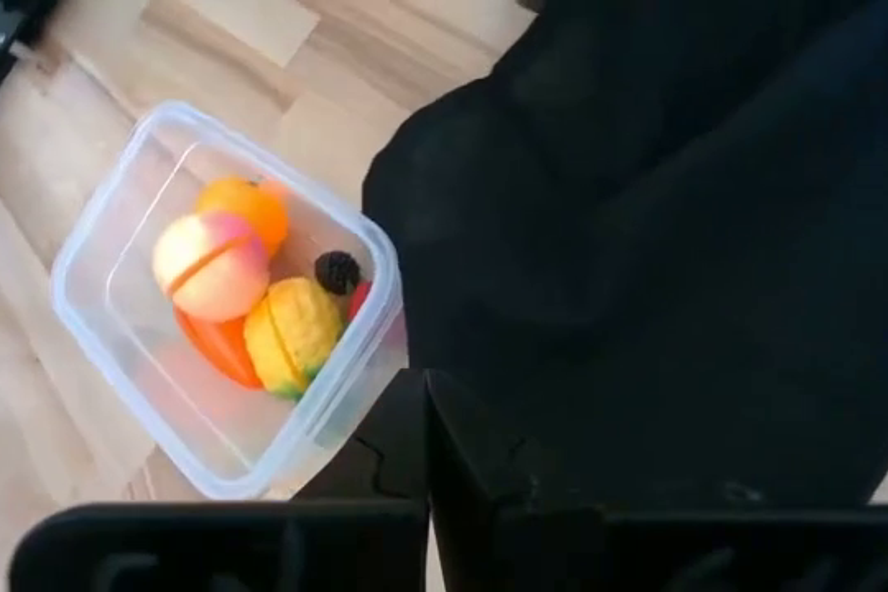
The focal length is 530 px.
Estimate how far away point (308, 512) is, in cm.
3.5
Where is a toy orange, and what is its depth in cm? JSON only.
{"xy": [239, 196], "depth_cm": 28.7}
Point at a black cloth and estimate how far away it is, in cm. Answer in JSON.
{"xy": [637, 203], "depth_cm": 19.9}
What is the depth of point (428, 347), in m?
0.211
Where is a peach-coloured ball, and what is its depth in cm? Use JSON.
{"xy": [209, 254], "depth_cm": 23.2}
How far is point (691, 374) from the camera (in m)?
0.202
